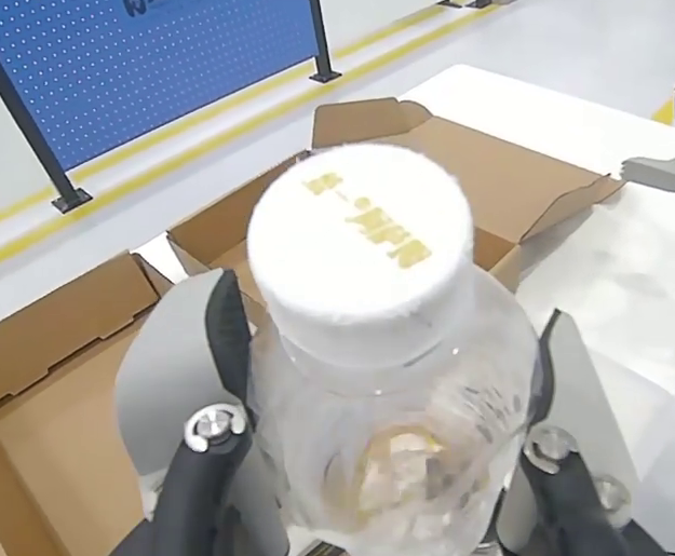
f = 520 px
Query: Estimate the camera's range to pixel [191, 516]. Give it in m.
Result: 0.079
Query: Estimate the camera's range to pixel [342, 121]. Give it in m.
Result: 0.710
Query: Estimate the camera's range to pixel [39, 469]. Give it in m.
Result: 0.472
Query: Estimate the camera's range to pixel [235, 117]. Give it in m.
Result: 2.876
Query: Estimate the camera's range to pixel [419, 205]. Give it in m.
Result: 0.082
